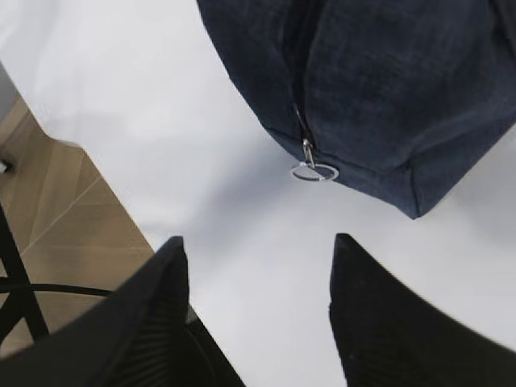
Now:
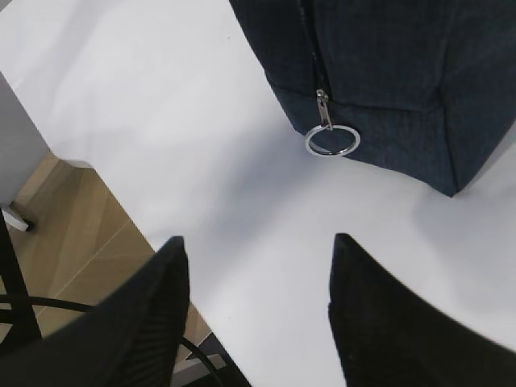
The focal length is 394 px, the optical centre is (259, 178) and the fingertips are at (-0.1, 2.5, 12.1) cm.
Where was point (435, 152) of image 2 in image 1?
[401, 196]
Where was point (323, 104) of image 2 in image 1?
[308, 149]
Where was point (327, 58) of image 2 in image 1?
[312, 127]
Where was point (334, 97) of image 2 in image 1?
[318, 148]
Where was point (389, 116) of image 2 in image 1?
[364, 171]
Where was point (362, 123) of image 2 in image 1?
[341, 167]
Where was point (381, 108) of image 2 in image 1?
[357, 166]
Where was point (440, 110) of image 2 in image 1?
[408, 170]
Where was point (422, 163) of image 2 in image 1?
[391, 197]
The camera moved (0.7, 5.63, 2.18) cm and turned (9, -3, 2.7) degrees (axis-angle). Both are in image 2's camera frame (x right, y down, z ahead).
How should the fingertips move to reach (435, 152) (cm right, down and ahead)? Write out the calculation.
Match in image 1: (401, 196)
Lens distortion: small
Corrected for the turn = (401, 196) rotated by (-9, 3, -2.7) degrees = (430, 252)
Shift in y = 252 - 152 = 100 px
Pixels from centre = 252 - 178 = 74 px
Depth = (focal length × move down - pixels from centre × move ahead) / shift = (394 × 5.63 - 74 × 2.18) / 100 = (2218.22 - 161.32) / 100 = 2056.9 / 100 = 20.6 cm
Right of the camera = (x - centre x) × depth / focal length = (435 - 259) × 20.6 / 394 = 9.2 cm
Down from the camera = (y - centre y) × depth / focal length = (152 - 178) × 20.6 / 394 = -1.4 cm
Offset = (right, down, depth) - fingertips = (9.2, -1.4, 20.6) - (-0.1, 2.5, 12.1) = (9.3, -3.9, 8.5) cm
Between the fingers? no
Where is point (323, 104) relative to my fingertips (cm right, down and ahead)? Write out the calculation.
Match in image 1: (308, 149)
Lens distortion: small
Corrected for the turn = (308, 149) rotated by (-9, 3, -2.7) degrees = (329, 208)
Shift in y = 208 - 104 = 104 px
Pixels from centre = 208 - 178 = 30 px
Depth = (focal length × move down - pixels from centre × move ahead) / shift = (394 × 5.63 - 30 × 2.18) / 104 = (2218.22 - 65.4) / 104 = 2152.82 / 104 = 20.7 cm
Right of the camera = (x - centre x) × depth / focal length = (323 - 259) × 20.7 / 394 = 3.4 cm
Down from the camera = (y - centre y) × depth / focal length = (104 - 178) × 20.7 / 394 = -3.9 cm
Offset = (right, down, depth) - fingertips = (3.4, -3.9, 20.7) - (-0.1, 2.5, 12.1) = (3.5, -6.4, 8.6) cm
Between the fingers? no
